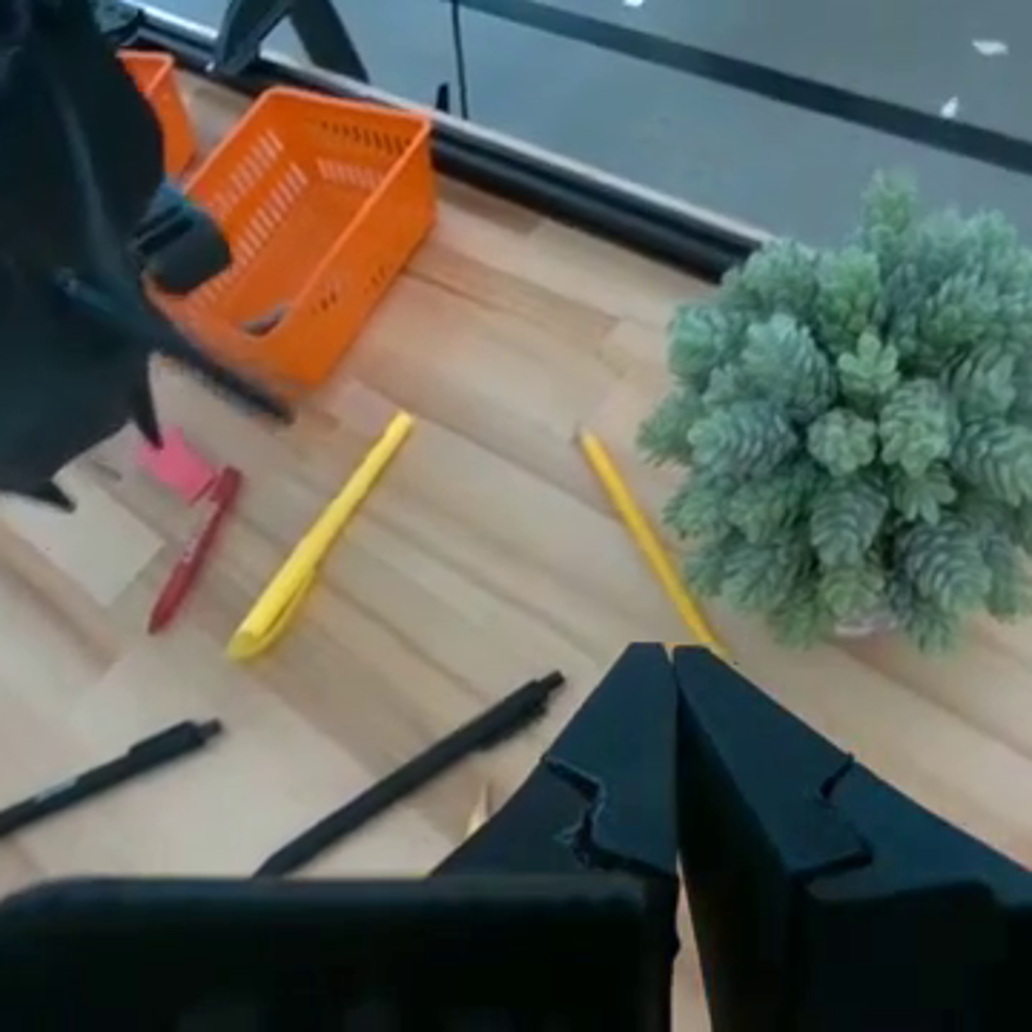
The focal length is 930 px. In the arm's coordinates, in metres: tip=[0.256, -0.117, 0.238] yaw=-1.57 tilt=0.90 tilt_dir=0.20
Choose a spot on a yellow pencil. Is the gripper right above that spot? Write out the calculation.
Yellow pencil: at (262, 629)
Spot straight below the gripper: (789, 927)
Error right in the image ≈ -0.212 m
Error up in the image ≈ 0.121 m
Image right, in the arm's axes = (cos(yaw), sin(yaw)) = (cos(-1.57), sin(-1.57)) = (0.001, -1.000)
Image up, in the arm's axes = (-sin(yaw), cos(yaw)) = (1.000, 0.001)
Move = error right * image right + error up * image up = -0.212 * (0.001, -1.000) + 0.121 * (1.000, 0.001) = (0.121, 0.212) m
Goal = tip + move = (0.256, -0.117) + (0.121, 0.212) = (0.377, 0.095) m
Distance to move = sqrt(0.121^2 + 0.212^2) = 0.244 m
Lined up (within 0.02 m)? 0.244 >= 0.02, so no
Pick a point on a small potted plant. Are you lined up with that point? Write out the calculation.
Small potted plant: at (872, 419)
Spot straight below the gripper: (789, 927)
Error right in the image ≈ 0.042 m
Error up in the image ≈ 0.120 m
Image right, in the arm's axes = (cos(yaw), sin(yaw)) = (cos(-1.57), sin(-1.57)) = (0.001, -1.000)
Image up, in the arm's axes = (-sin(yaw), cos(yaw)) = (1.000, 0.001)
Move = error right * image right + error up * image up = 0.042 * (0.001, -1.000) + 0.120 * (1.000, 0.001) = (0.120, -0.042) m
Goal = tip + move = (0.256, -0.117) + (0.120, -0.042) = (0.376, -0.159) m
Distance to move = sqrt(0.120^2 + (-0.042)^2) = 0.127 m
Lined up (within 0.02 m)? 0.127 >= 0.02, so no
